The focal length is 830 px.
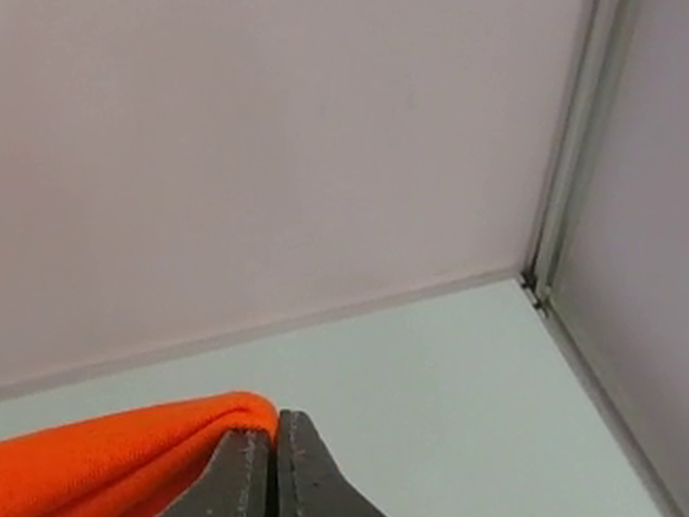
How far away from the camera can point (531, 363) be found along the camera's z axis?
0.785 metres

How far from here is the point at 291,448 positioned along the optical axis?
116mm

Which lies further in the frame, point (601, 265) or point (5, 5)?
point (601, 265)

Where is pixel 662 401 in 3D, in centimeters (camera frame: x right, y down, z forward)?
(27.3, 12.4, 72.7)

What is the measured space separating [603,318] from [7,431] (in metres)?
0.564

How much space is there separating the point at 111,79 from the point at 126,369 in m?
0.296

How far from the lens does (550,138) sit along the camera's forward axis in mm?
773

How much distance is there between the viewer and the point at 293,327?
813 mm

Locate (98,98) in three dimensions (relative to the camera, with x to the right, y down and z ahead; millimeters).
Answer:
(-181, -117, 607)

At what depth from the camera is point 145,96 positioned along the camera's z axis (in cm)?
61.8

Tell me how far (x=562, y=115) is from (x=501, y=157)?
6.3 centimetres

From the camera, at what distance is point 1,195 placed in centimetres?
63.5

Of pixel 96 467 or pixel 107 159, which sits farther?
pixel 107 159

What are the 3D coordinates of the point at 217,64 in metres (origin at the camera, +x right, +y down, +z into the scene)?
(-0.095, -0.142, 0.621)

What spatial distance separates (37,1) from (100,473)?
481mm

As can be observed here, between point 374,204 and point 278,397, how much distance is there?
196 millimetres

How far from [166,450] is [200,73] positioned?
50.7 centimetres

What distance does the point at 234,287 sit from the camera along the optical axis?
77.7 cm

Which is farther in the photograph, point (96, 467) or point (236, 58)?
point (236, 58)

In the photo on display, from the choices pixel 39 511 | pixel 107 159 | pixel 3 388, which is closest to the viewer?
pixel 39 511

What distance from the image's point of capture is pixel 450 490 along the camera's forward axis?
2.258 ft

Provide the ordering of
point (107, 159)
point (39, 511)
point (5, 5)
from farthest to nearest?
point (107, 159)
point (5, 5)
point (39, 511)

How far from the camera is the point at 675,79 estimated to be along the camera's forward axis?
0.630 metres
